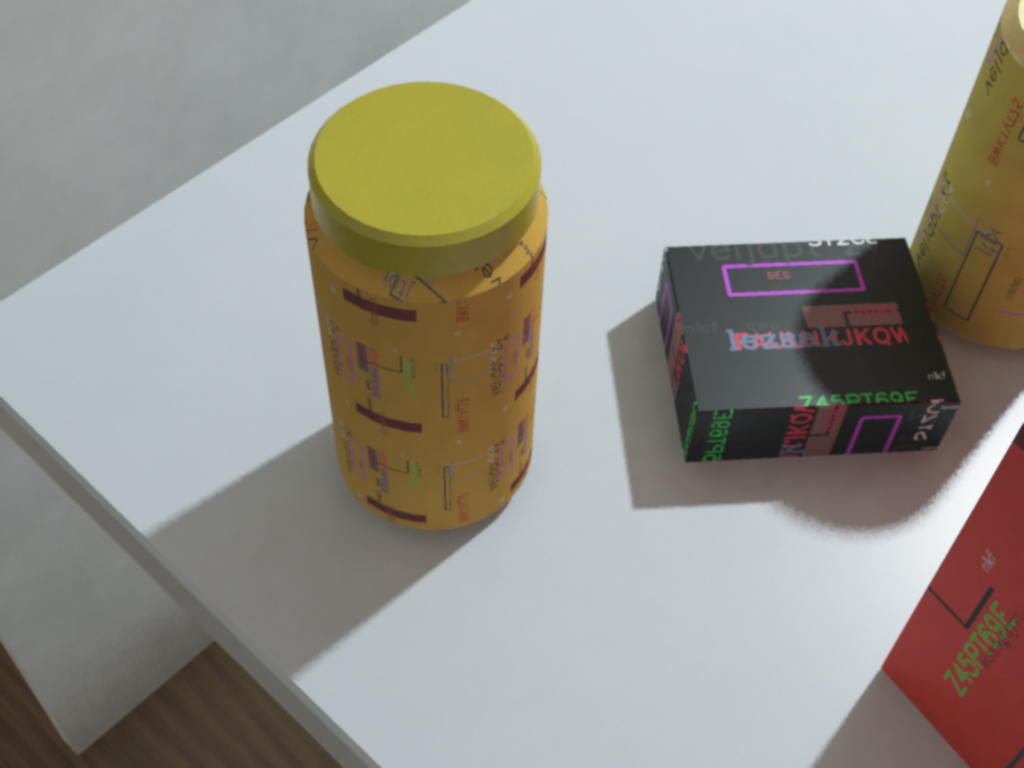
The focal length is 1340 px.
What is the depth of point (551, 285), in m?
0.503
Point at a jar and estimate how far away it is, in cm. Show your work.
Location: (429, 297)
Edges: (315, 298), (541, 312)
Size in the image = √((541 - 315)² + (312 - 298)²) = 226 px
Actual size ≈ 6.2 cm
Distance from the camera = focal length · actual size / size in the image = 1340 · 6.2 / 226 = 36.8 cm
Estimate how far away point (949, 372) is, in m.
0.445
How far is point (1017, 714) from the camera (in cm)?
36.1
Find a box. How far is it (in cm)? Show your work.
Location: (802, 350)
Edges: (666, 355), (940, 341)
Size in the image = √((940 - 666)² + (355 - 341)²) = 274 px
Actual size ≈ 9.3 cm
Distance from the camera = focal length · actual size / size in the image = 1340 · 9.3 / 274 = 45.5 cm
